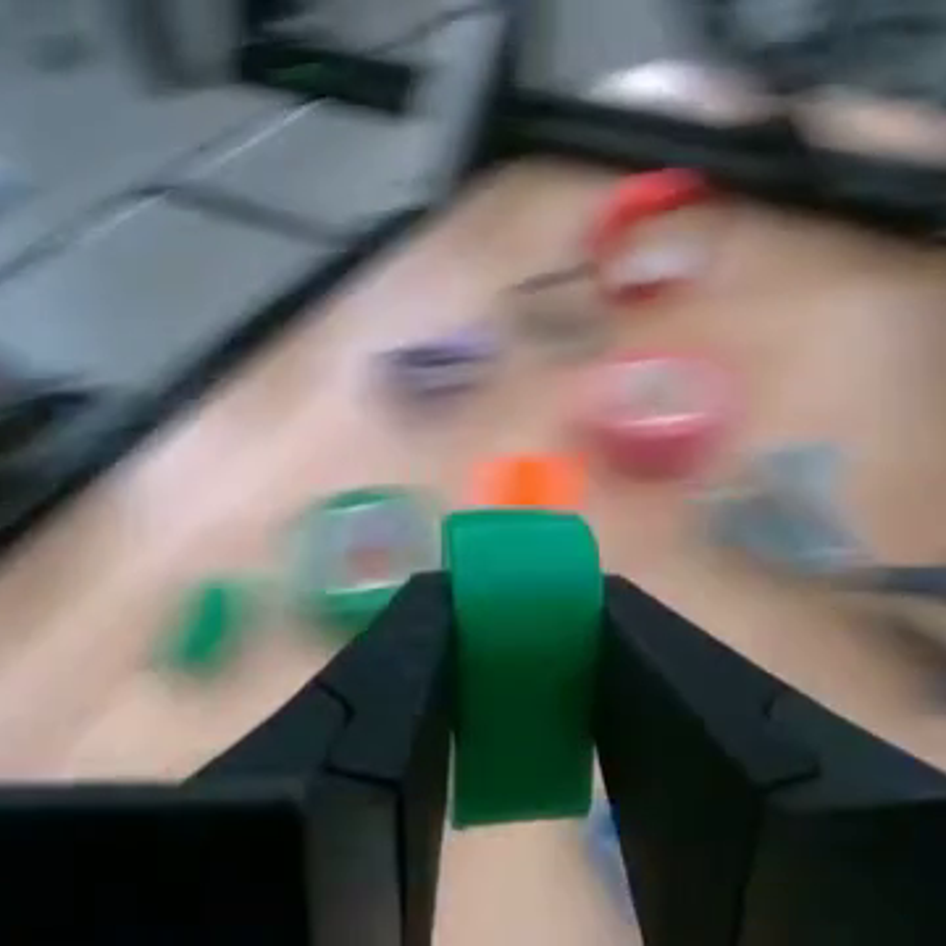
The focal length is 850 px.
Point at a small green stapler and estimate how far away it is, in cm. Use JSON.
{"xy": [521, 666], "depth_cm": 9.3}
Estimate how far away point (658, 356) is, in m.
0.395
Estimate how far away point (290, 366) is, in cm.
44.4
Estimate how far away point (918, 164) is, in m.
0.521
